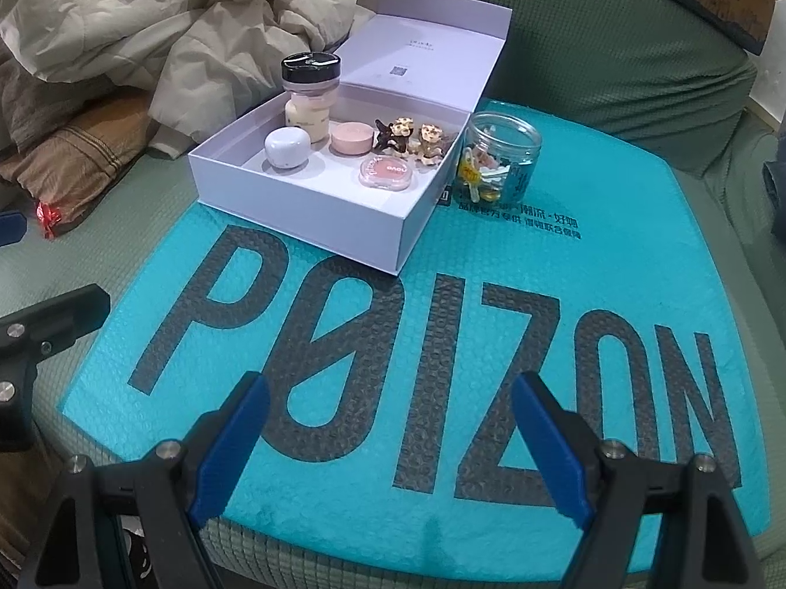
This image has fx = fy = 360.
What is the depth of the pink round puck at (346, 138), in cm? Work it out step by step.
Physical size ≈ 4.8 cm
Edges: (330, 138), (373, 138)
Size in the image = 373 - 330 = 43 px
Depth = focal length · physical size / size in the image = 360 · 4.8 / 43 = 40.2 cm
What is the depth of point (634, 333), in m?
0.268
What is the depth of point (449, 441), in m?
0.209
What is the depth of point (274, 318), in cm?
25.8
